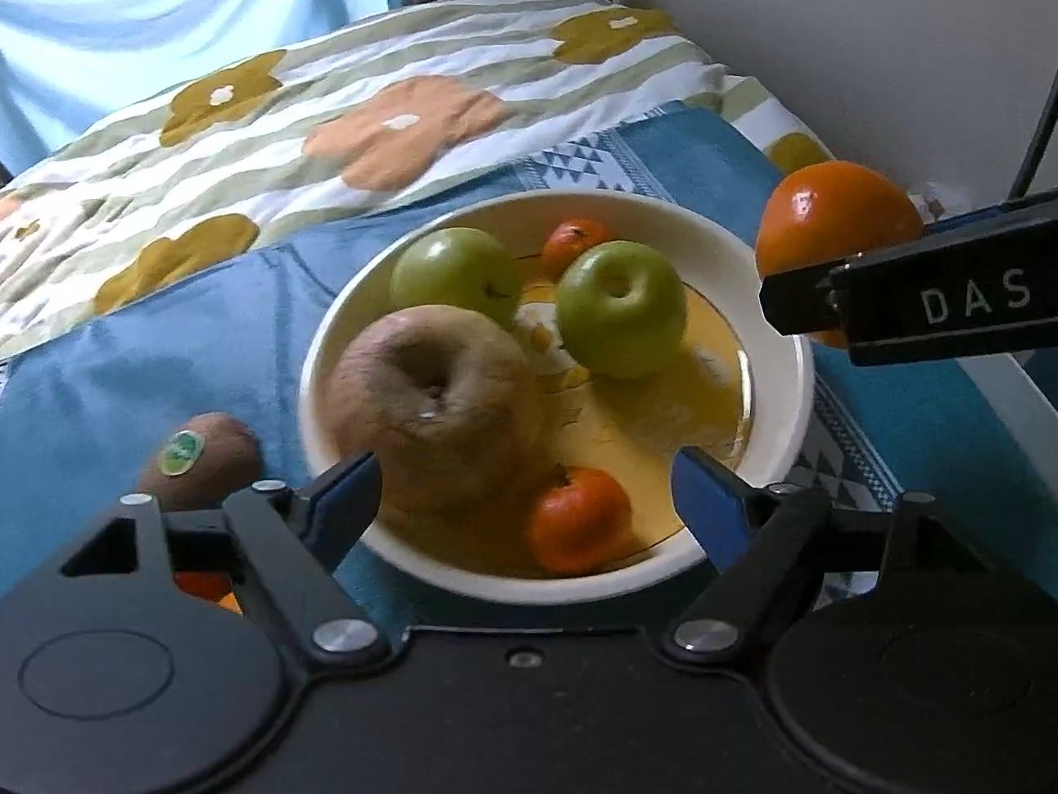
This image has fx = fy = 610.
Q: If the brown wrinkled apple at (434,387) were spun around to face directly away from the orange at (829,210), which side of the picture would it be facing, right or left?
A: left
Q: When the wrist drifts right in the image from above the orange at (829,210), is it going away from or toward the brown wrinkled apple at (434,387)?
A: away from
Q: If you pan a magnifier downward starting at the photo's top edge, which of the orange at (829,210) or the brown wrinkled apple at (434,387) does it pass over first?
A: the orange
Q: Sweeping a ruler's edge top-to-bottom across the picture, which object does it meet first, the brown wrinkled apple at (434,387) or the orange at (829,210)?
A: the orange
